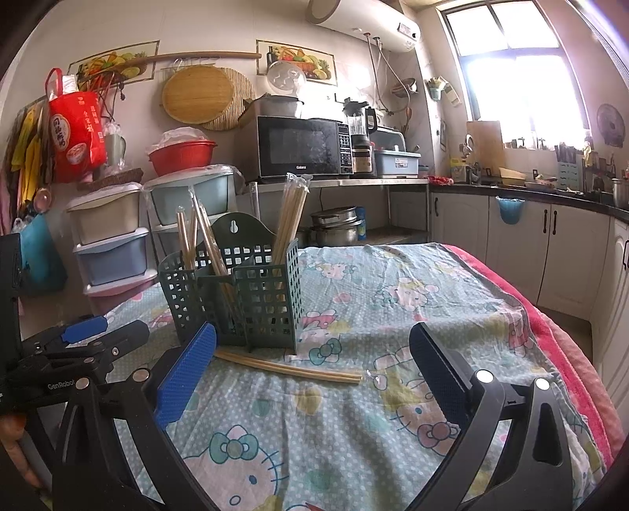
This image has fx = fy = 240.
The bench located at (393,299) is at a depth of 37cm.
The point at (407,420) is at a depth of 16cm.
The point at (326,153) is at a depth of 101cm.
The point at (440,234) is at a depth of 144cm.
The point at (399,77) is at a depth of 151cm.
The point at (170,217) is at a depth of 76cm.
